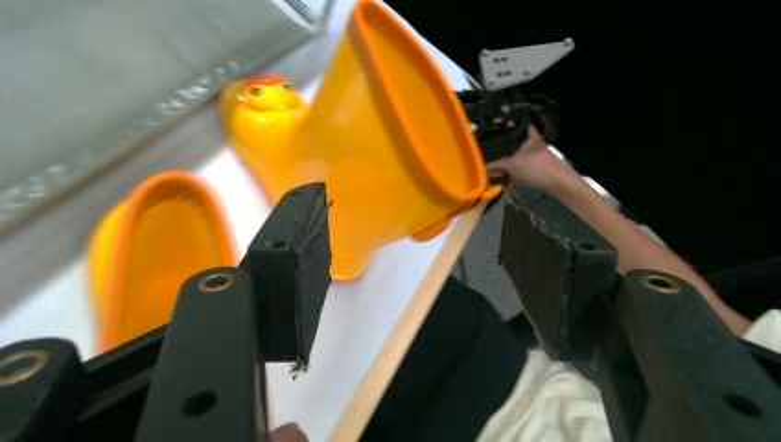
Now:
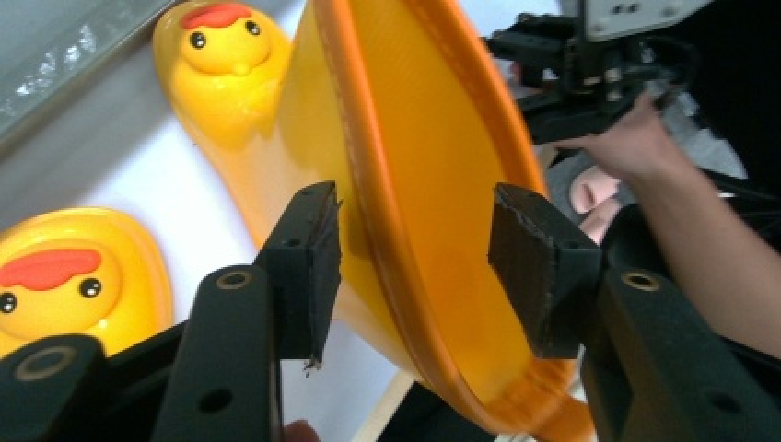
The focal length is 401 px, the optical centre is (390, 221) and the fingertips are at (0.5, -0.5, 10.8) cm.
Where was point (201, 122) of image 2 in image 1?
[251, 144]
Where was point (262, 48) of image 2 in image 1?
[294, 98]
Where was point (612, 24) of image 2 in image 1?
[498, 81]
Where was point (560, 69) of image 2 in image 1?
[480, 115]
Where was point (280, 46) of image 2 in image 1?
[302, 102]
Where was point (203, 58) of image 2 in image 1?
[259, 100]
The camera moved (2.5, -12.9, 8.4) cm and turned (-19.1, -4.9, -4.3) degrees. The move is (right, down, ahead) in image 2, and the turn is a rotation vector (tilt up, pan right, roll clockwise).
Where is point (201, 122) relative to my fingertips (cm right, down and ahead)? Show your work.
Same point in image 1: (251, 144)
Lens distortion: small
With the camera's turn undone = (251, 144) rotated by (19.1, 4.9, 4.3) degrees = (285, -16)
Shift in y = -16 - 122 = -138 px
Pixels from centre = -16 - 221 = -237 px
Depth = (focal length · move down - pixels from centre · move ahead) / shift = (401 · (-12.9) - (-237) · 8.4) / (-138) = (-5172.9 - (-1990.8)) / (-138) = -3182.1 / (-138) = 23.1 cm
Right of the camera = (x - centre x) · depth / focal length = (201 - 390) · 23.1 / 401 = -10.9 cm
Down from the camera = (y - centre y) · depth / focal length = (122 - 221) · 23.1 / 401 = -5.7 cm
From the fingertips = (right, down, depth) - fingertips = (-10.9, -5.7, 23.1) - (0.5, -0.5, 10.8) = (-11.4, -5.2, 12.3) cm
Would the fingertips close on that exact spot? no
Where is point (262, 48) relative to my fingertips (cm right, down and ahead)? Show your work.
Same point in image 1: (294, 98)
Lens distortion: small
With the camera's turn undone = (294, 98) rotated by (19.1, 4.9, 4.3) degrees = (332, -75)
Shift in y = -75 - 48 = -123 px
Pixels from centre = -75 - 221 = -296 px
Depth = (focal length · move down - pixels from centre · move ahead) / shift = (401 · (-12.9) - (-296) · 8.4) / (-123) = (-5172.9 - (-2486.4)) / (-123) = -2686.5 / (-123) = 21.8 cm
Right of the camera = (x - centre x) · depth / focal length = (262 - 390) · 21.8 / 401 = -7.0 cm
Down from the camera = (y - centre y) · depth / focal length = (48 - 221) · 21.8 / 401 = -9.4 cm
From the fingertips = (right, down, depth) - fingertips = (-7.0, -9.4, 21.8) - (0.5, -0.5, 10.8) = (-7.5, -8.9, 11.0) cm
Would the fingertips close on that exact spot? no
